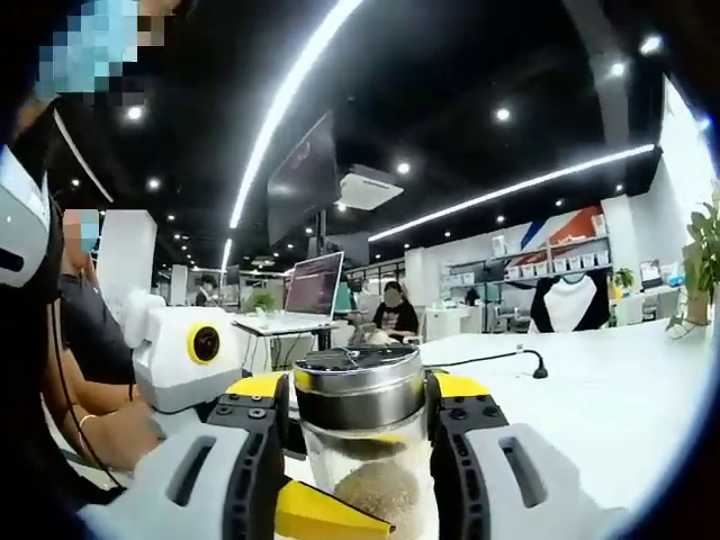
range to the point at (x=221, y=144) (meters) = 2.4
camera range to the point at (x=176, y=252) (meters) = 4.8
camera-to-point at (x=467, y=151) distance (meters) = 2.8
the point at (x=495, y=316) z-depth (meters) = 4.0
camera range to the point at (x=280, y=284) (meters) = 5.8
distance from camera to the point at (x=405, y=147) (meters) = 2.9
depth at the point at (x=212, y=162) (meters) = 2.7
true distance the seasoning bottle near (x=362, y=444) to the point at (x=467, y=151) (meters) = 3.6
